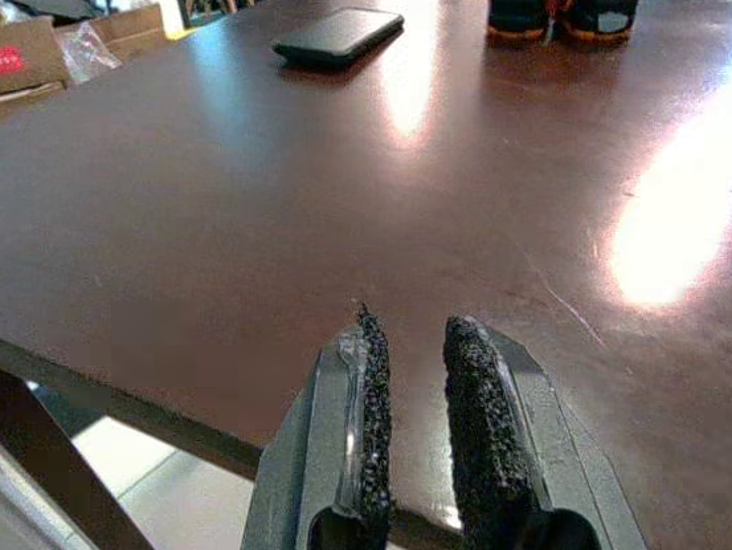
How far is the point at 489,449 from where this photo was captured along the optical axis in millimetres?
76

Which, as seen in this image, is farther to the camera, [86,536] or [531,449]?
[86,536]

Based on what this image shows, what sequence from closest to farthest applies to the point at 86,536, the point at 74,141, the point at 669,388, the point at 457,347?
the point at 457,347
the point at 669,388
the point at 74,141
the point at 86,536

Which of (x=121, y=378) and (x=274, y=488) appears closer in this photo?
(x=274, y=488)

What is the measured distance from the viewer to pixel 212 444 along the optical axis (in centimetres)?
19.2

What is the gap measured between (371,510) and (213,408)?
135 mm

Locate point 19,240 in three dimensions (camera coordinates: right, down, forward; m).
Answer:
(-0.185, -0.018, 0.286)

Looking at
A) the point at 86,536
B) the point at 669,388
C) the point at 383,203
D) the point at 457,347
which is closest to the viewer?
the point at 457,347

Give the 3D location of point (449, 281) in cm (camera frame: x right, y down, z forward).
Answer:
(3.6, 0.3, 24.0)

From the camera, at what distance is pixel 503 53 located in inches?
18.70

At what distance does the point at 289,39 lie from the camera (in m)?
0.494

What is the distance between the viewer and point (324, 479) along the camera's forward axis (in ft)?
0.230

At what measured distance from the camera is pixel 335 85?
1.438 ft

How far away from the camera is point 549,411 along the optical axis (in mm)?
79

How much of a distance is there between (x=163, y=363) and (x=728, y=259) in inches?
9.73

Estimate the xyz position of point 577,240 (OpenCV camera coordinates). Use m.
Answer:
(0.101, -0.016, 0.259)

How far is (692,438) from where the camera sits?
17.2 centimetres

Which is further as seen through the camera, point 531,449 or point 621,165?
point 621,165

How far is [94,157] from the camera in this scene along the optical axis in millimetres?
360

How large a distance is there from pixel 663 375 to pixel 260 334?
0.498ft

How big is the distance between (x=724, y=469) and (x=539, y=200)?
0.526ft

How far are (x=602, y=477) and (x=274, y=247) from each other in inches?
8.47

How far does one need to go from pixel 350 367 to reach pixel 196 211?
23.6 centimetres
